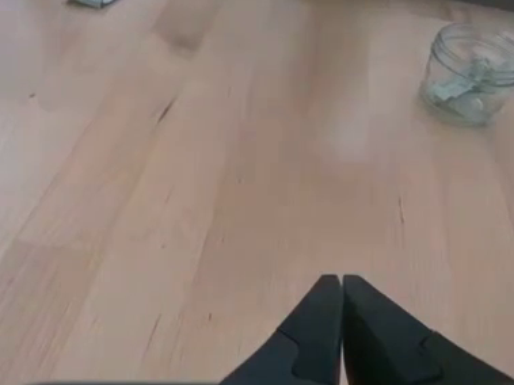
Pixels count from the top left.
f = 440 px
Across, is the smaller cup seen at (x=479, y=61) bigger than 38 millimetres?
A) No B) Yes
B) Yes
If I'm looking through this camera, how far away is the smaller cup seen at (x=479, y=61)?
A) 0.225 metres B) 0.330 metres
B) 0.330 metres
